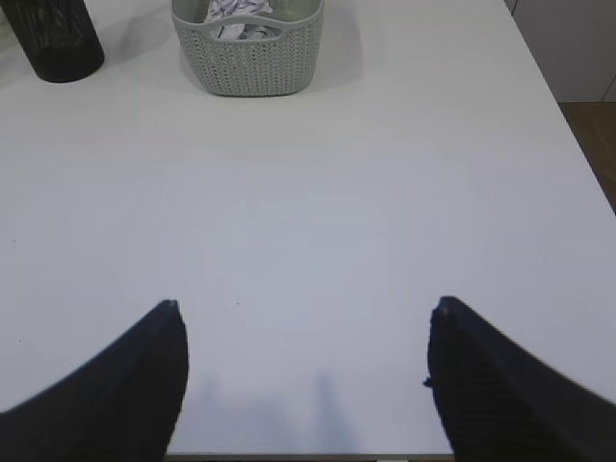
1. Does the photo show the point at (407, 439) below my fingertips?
Yes.
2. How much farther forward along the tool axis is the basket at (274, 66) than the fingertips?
Approx. 40.3 cm.
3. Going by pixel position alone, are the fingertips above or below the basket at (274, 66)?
In the image, the fingertips are below the basket at (274, 66).
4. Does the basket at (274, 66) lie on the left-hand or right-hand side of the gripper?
Left for the basket at (274, 66).
